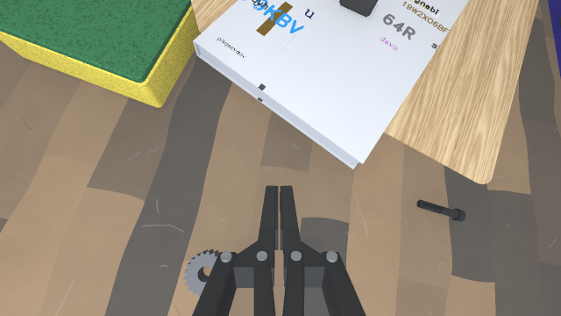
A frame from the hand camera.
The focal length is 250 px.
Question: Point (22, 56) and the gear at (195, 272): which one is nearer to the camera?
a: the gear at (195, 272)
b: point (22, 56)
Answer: a: the gear at (195, 272)

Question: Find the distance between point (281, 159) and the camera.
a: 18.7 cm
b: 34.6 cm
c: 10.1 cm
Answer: a: 18.7 cm

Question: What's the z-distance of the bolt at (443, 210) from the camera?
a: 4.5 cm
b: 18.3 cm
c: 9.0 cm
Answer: b: 18.3 cm

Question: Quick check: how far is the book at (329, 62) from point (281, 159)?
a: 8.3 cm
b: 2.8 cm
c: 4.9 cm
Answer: a: 8.3 cm

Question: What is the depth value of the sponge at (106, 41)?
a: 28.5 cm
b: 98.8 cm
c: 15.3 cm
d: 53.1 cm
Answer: c: 15.3 cm

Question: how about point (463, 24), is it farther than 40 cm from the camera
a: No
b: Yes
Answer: a: No

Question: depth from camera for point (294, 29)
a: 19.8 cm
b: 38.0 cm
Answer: a: 19.8 cm

